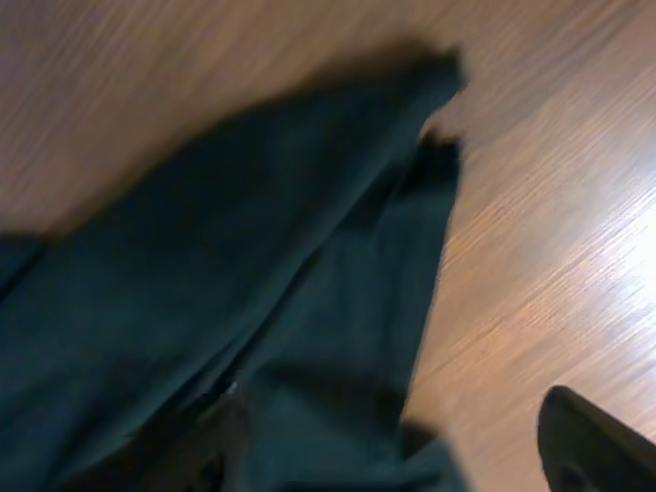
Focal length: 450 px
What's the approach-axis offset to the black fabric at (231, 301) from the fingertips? 6.1 inches
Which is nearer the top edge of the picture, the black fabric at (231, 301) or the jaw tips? The black fabric at (231, 301)
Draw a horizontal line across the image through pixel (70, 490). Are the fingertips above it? Yes
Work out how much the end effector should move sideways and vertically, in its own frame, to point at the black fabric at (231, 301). Left 3.8 inches, then down 2.7 inches
